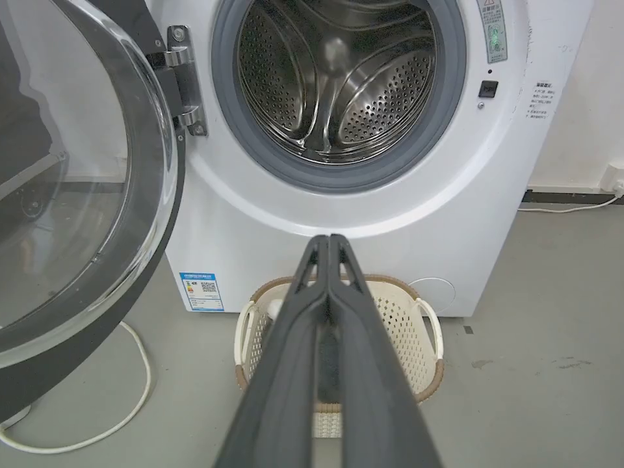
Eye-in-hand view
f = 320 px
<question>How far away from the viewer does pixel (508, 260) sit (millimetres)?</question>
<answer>837 mm.</answer>
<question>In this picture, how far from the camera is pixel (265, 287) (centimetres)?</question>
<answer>57 cm.</answer>
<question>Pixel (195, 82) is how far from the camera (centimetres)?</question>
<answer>43 cm.</answer>
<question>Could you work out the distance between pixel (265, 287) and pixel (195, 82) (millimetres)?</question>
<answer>339 mm.</answer>
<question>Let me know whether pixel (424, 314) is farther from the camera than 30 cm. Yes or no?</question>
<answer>Yes.</answer>
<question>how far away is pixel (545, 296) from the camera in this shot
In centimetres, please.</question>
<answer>73 cm.</answer>
